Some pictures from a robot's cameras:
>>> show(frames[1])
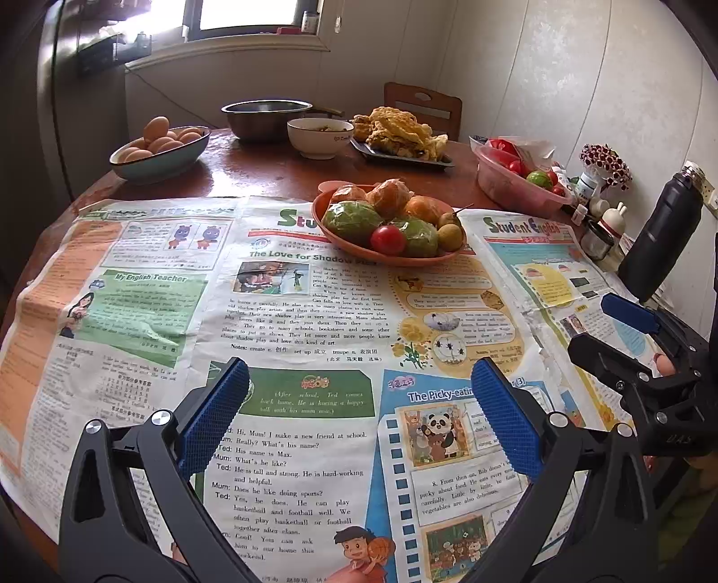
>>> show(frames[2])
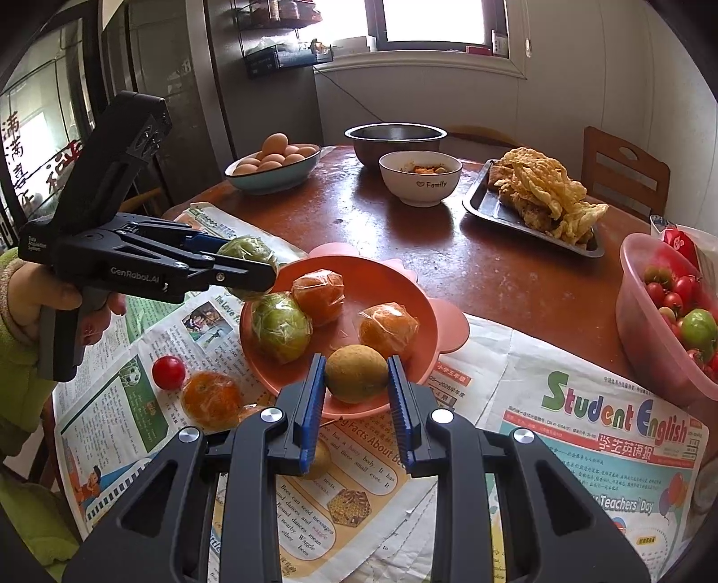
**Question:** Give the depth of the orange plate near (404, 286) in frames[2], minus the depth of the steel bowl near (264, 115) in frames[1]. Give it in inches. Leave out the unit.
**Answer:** -7.4

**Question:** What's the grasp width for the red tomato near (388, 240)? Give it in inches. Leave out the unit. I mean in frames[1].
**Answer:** 1.2

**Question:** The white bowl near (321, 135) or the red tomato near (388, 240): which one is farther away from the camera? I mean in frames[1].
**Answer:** white bowl

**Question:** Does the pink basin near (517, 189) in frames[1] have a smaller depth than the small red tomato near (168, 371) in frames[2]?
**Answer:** no

